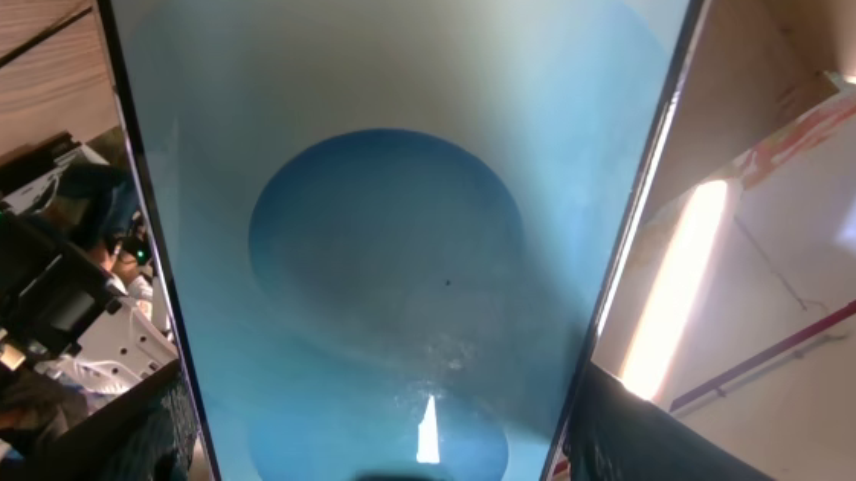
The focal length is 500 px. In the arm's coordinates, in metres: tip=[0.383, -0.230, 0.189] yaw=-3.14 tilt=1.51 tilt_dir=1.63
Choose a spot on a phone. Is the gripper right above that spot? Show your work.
Phone: pixel (399, 90)
Going straight down, the gripper lands at: (376, 382)
Error right in the picture ≈ 0.043 m
Error up in the picture ≈ 0.009 m
Picture right, in the arm's axes = (cos(yaw), sin(yaw)) = (cos(-3.14), sin(-3.14)) = (-1.000, -0.002)
Picture up, in the arm's axes = (-sin(yaw), cos(yaw)) = (0.002, -1.000)
Move = error right · picture right + error up · picture up = 0.043 · (-1.000, -0.002) + 0.009 · (0.002, -1.000) = (-0.043, -0.009) m
Target = tip + move = (0.383, -0.230) + (-0.043, -0.009) = (0.340, -0.239) m
Length of the move = √((-0.043)² + (-0.009)²) = 0.044 m
Lined up (within 0.02 m)? 0.044 ≥ 0.02, so no
